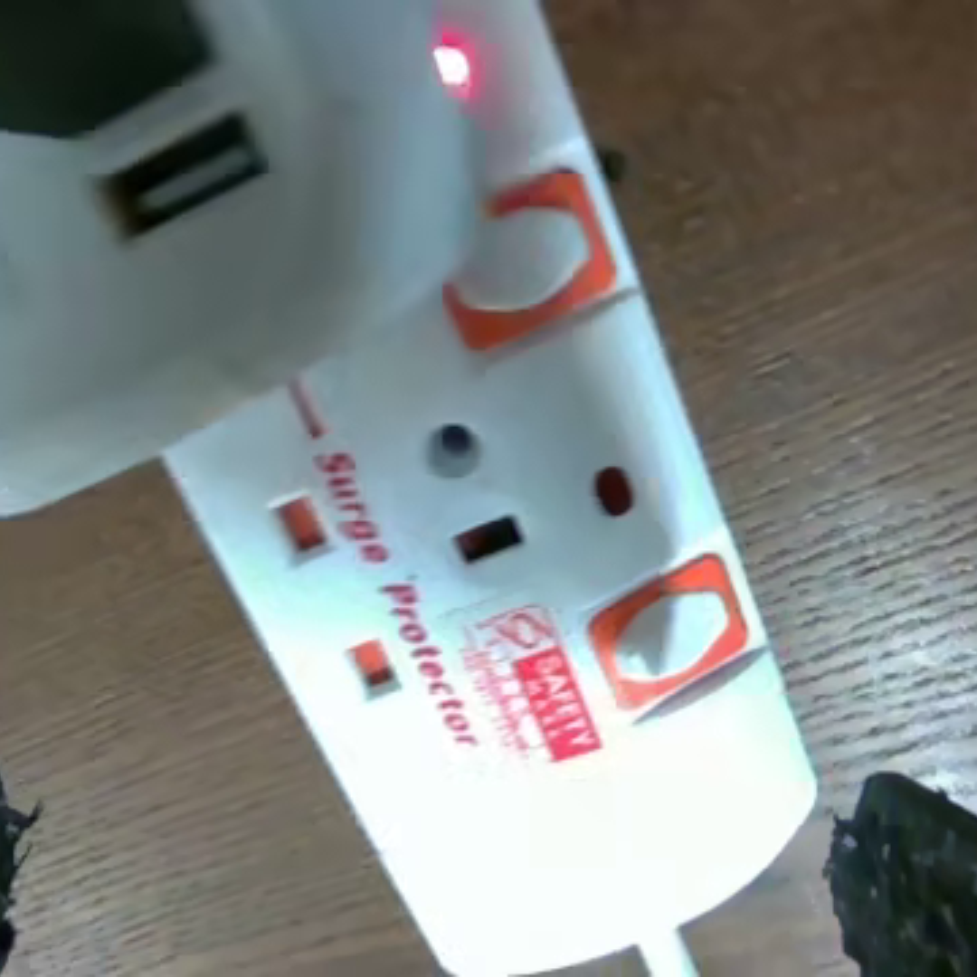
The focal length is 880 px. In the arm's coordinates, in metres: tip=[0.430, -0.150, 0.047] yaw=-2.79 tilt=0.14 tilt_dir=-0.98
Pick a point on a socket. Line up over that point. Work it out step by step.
Socket: pixel (497, 546)
Going straight down, the gripper lands at: (441, 680)
Gap right in the picture ≈ 0.007 m
Gap up in the picture ≈ 0.020 m
Picture right, in the arm's axes = (cos(yaw), sin(yaw)) = (cos(-2.79), sin(-2.79)) = (-0.939, -0.344)
Picture up, in the arm's axes = (-sin(yaw), cos(yaw)) = (0.344, -0.939)
Move = gap right · picture right + gap up · picture up = 0.007 · (-0.939, -0.344) + 0.020 · (0.344, -0.939) = (0.000, -0.021) m
Goal = tip + move = (0.430, -0.150) + (0.000, -0.021) = (0.430, -0.171) m
Length of the move = √(0.000² + (-0.021)²) = 0.021 m
Lined up to begin with (within 0.02 m)? 0.021 ≥ 0.02, so no
